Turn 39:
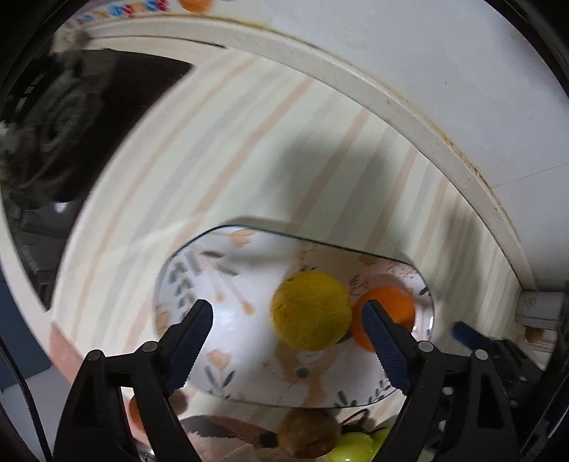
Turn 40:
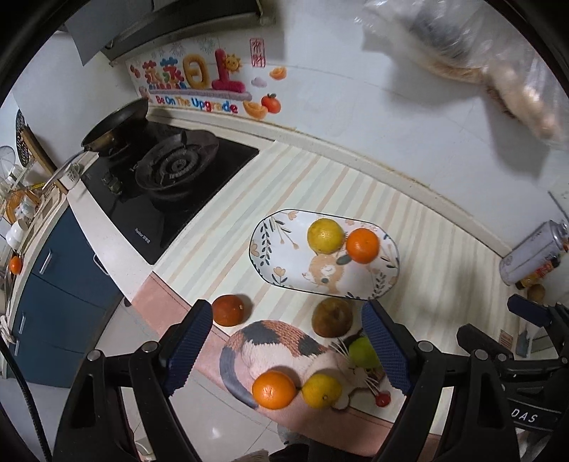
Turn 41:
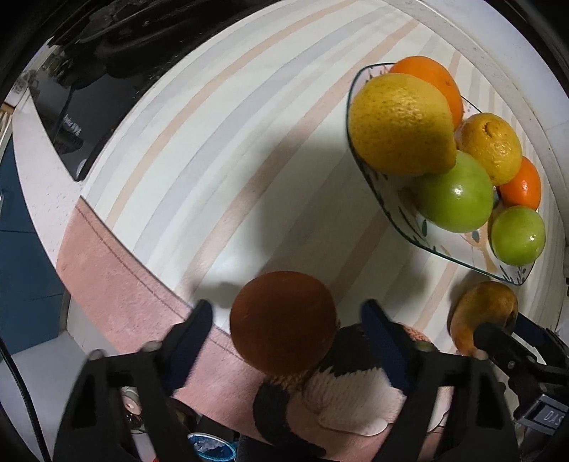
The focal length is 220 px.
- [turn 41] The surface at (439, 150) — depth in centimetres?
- roughly 7.3 cm
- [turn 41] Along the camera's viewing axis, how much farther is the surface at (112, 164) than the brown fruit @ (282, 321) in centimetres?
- roughly 4.4 cm
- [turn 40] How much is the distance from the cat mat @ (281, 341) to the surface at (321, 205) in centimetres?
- roughly 28.9 cm
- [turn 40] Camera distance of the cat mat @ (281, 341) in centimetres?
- roughly 33.6 cm
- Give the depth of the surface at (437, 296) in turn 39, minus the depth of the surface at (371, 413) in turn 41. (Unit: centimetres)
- 8.9 cm
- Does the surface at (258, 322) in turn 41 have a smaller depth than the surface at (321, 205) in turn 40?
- yes
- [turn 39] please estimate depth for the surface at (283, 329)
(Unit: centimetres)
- roughly 14.4 cm
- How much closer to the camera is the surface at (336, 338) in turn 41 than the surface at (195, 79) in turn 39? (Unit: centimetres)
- 6.8 cm
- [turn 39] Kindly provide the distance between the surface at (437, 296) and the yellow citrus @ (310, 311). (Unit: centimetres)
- roughly 20.1 cm
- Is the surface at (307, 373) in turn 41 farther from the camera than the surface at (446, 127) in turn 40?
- no
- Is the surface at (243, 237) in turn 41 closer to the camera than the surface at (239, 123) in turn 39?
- yes
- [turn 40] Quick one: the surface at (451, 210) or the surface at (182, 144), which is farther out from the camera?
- the surface at (182, 144)
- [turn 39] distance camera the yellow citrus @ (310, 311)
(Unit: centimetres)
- roughly 13.9 cm
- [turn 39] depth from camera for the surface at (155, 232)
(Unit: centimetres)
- roughly 18.9 cm
